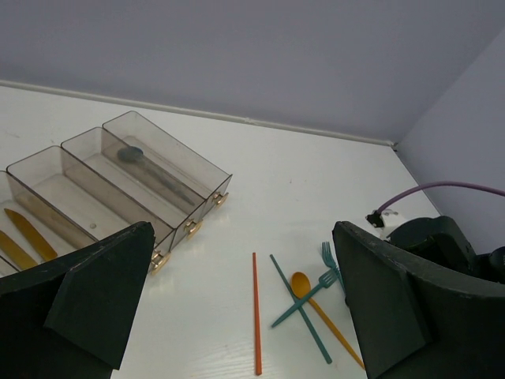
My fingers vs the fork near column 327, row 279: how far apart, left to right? 134 millimeters right
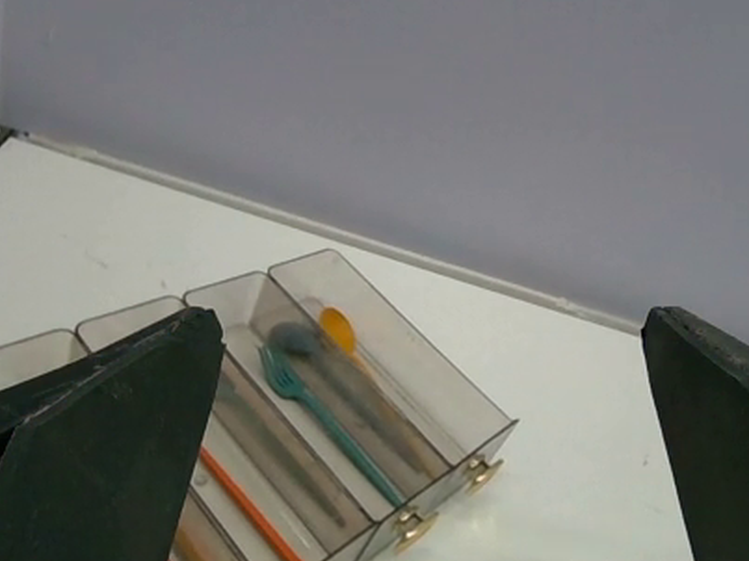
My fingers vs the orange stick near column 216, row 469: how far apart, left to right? 159 millimeters left
